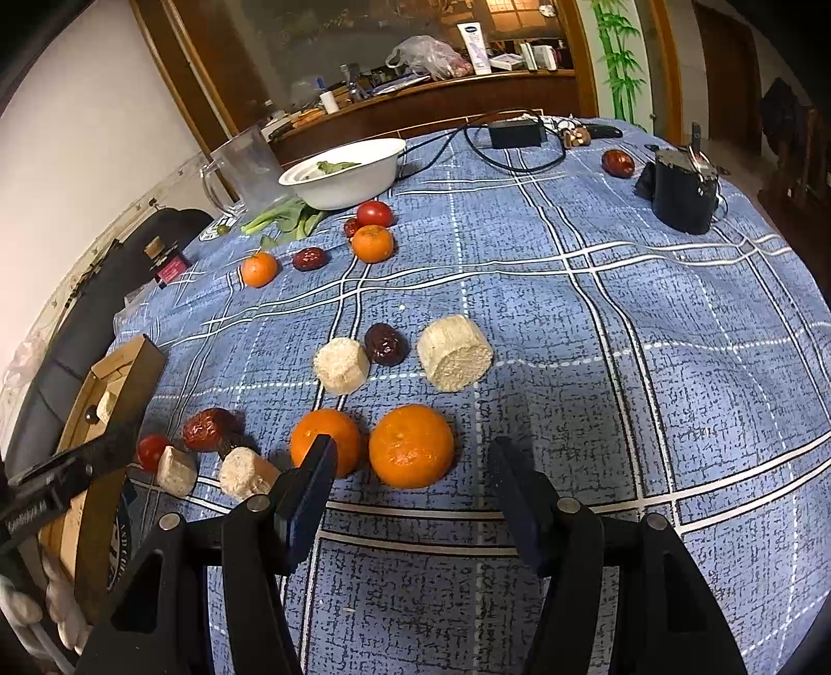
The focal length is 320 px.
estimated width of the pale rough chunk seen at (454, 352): 3.0 cm
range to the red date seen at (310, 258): 25.5 cm
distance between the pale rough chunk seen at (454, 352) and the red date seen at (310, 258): 18.1 cm
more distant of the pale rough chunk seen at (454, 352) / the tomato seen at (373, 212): the tomato
